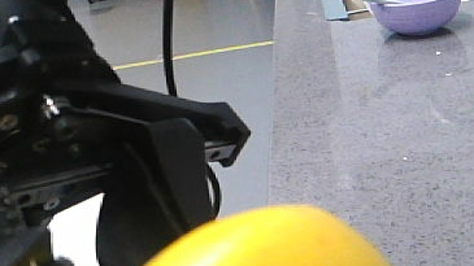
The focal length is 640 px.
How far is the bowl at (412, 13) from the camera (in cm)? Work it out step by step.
True size ≈ 11.6 cm
Edges: (371, 11), (459, 4)
Size in the image = sqrt((459 - 371)^2 + (11 - 4)^2) = 88 px
Depth = focal length * true size / size in the image = 640 * 11.6 / 88 = 84.4 cm
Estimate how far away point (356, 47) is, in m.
0.87
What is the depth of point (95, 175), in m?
0.20
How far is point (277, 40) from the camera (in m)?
0.96
